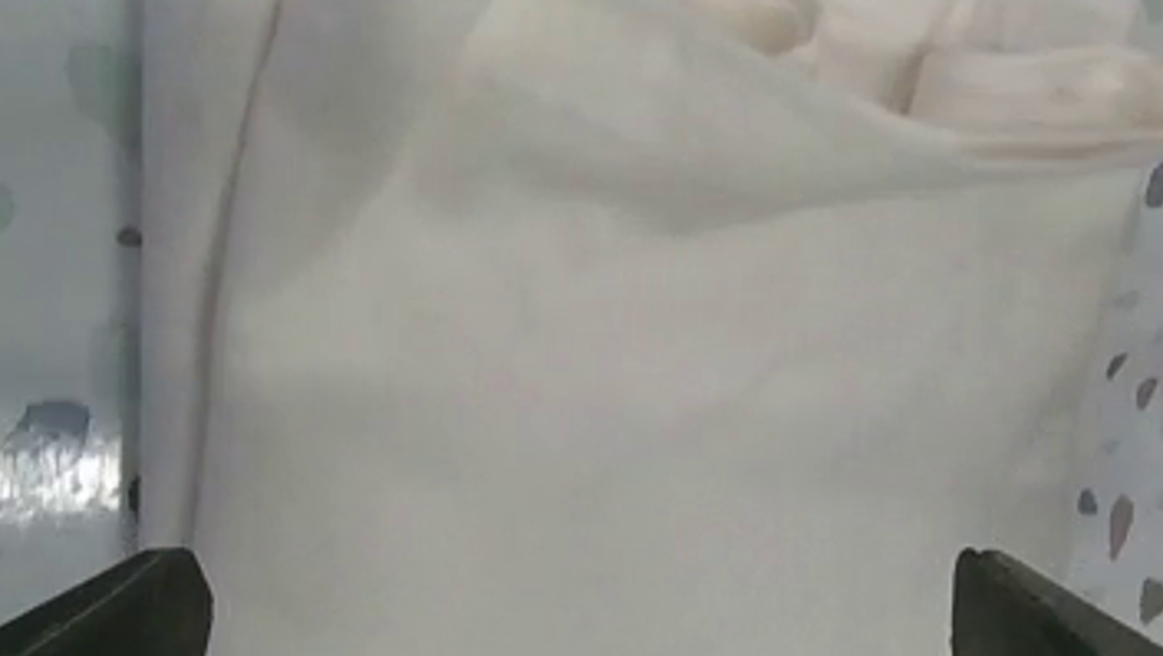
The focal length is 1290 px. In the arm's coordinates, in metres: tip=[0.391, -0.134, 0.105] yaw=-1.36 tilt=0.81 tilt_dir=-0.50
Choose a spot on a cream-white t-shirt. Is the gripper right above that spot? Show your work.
Cream-white t-shirt: pixel (624, 453)
Where the gripper would land: (287, 387)
Offset right in the picture ≈ 0.071 m
Offset up in the picture ≈ -0.025 m
Picture right, in the arm's axes = (cos(yaw), sin(yaw)) = (cos(-1.36), sin(-1.36)) = (0.209, -0.978)
Picture up, in the arm's axes = (-sin(yaw), cos(yaw)) = (0.978, 0.209)
Move = offset right * picture right + offset up * picture up = 0.071 * (0.209, -0.978) + (-0.025) * (0.978, 0.209) = (-0.010, -0.075) m
Goal = tip + move = (0.391, -0.134) + (-0.010, -0.075) = (0.381, -0.209) m
Length of the move = sqrt((-0.010)^2 + (-0.075)^2) = 0.076 m
Lined up (within 0.02 m)? 0.076 >= 0.02, so no
